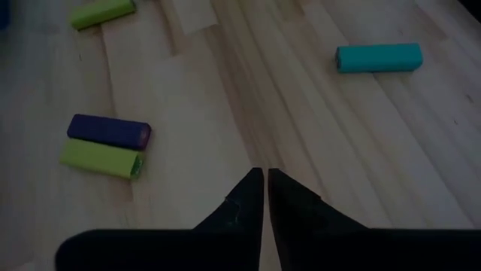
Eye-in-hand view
Taking x as the pixel column, increasing rightward, which object would argmax over x return: the teal oblong plastic block seen at (383,57) or the yellow-green block seen at (106,159)?
A: the teal oblong plastic block
B: the yellow-green block
Answer: A
If the picture were reflected across its vertical centre line, is the teal oblong plastic block seen at (383,57) then to the left or right of the yellow-green block seen at (106,159)?
A: right
B: left
Answer: B
Cutting away the image from the bottom up, is the teal oblong plastic block seen at (383,57) gone before the yellow-green block seen at (106,159)?
A: yes
B: no
Answer: B
